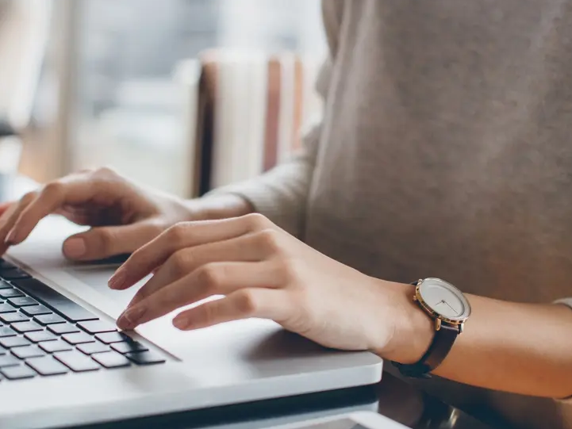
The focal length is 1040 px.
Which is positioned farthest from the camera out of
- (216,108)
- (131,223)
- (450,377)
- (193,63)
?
(193,63)

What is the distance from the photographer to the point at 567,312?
753mm

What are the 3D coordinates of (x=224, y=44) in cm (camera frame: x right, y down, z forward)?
(-21, -58, 353)

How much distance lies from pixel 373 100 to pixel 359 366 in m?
0.50

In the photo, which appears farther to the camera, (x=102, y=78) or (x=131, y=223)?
(x=102, y=78)

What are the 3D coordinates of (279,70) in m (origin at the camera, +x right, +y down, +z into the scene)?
(-0.01, -0.22, 1.59)

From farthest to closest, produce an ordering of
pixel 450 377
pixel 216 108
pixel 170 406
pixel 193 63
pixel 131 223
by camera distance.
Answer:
pixel 193 63
pixel 216 108
pixel 131 223
pixel 450 377
pixel 170 406

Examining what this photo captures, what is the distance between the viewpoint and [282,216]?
1086 mm

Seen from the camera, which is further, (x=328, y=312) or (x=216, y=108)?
(x=216, y=108)

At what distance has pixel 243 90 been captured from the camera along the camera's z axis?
1555 mm

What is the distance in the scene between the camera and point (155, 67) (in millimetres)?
3651

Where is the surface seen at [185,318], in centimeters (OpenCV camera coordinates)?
(-6, 6, 57)

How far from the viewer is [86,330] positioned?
596 mm

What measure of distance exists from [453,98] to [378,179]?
113 millimetres

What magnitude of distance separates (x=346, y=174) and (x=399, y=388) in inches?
18.6

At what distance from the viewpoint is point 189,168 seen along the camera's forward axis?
1.66 meters

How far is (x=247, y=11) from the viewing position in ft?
11.3

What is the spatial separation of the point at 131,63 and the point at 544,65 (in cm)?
288

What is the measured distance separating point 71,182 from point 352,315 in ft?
1.08

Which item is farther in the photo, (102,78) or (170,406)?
(102,78)

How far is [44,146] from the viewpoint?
12.1ft

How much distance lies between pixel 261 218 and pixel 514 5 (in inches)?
16.7

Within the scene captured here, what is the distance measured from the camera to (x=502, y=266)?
0.95 metres
